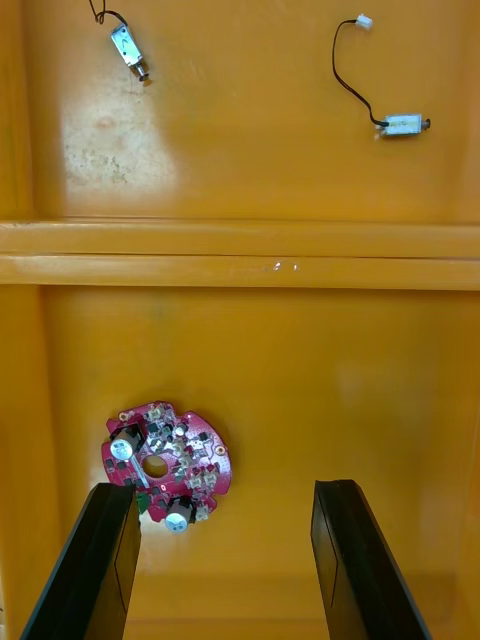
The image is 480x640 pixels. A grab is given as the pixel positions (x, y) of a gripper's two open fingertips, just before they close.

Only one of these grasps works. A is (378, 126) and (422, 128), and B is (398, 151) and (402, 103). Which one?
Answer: B

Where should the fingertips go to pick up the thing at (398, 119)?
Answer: [[404, 154], [405, 99]]

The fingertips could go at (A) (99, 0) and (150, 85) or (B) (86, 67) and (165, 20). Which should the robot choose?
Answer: B

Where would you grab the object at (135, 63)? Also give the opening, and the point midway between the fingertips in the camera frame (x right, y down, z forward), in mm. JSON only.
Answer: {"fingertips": [[106, 69], [156, 43]], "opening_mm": 33, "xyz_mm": [-59, -150, 230]}

